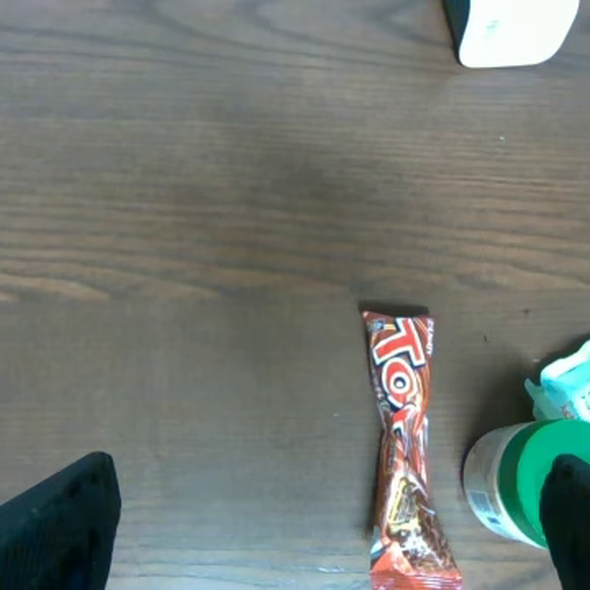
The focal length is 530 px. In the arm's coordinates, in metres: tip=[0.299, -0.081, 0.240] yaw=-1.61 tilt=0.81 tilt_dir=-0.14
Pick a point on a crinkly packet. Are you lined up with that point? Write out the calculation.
Crinkly packet: pixel (412, 559)
Spot straight below the gripper: (278, 485)
Gap right in the picture: about 0.074 m
Gap up in the picture: about -0.038 m
Picture right, in the arm's axes = (cos(yaw), sin(yaw)) = (cos(-1.61), sin(-1.61)) = (-0.039, -0.999)
Picture up, in the arm's axes = (-sin(yaw), cos(yaw)) = (0.999, -0.039)
Move = gap right * picture right + gap up * picture up = 0.074 * (-0.039, -0.999) + (-0.038) * (0.999, -0.039) = (-0.041, -0.072) m
Target = tip + move = (0.299, -0.081) + (-0.041, -0.072) = (0.258, -0.153) m
Distance to move = sqrt((-0.041)^2 + (-0.072)^2) = 0.083 m
Lined up (within 0.02 m)? 0.083 >= 0.02, so no
